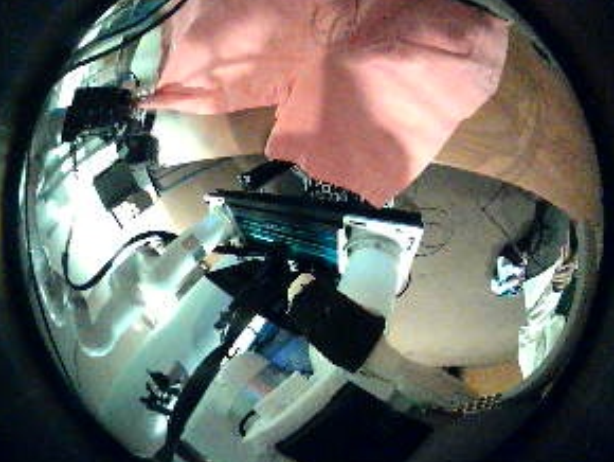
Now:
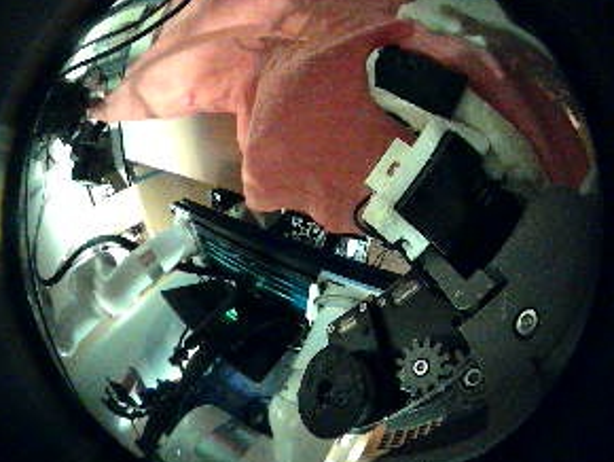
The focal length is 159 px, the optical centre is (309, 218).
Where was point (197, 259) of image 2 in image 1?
[235, 241]
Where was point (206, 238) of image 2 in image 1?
[242, 217]
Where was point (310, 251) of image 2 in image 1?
[333, 204]
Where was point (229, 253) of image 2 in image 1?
[264, 224]
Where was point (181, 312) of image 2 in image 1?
[224, 287]
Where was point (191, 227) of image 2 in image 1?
[227, 211]
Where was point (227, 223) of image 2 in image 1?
[259, 197]
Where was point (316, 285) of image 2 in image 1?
[343, 229]
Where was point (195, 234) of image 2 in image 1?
[231, 216]
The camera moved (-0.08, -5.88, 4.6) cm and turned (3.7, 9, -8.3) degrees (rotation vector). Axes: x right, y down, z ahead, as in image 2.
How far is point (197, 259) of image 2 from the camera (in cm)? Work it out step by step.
Match in image 1: (235, 241)
Lens distortion: too large to triangulate
Depth ≈ 41.9 cm
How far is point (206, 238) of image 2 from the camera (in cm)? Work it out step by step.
Match in image 1: (242, 217)
Lens distortion: too large to triangulate
Depth ≈ 35.5 cm
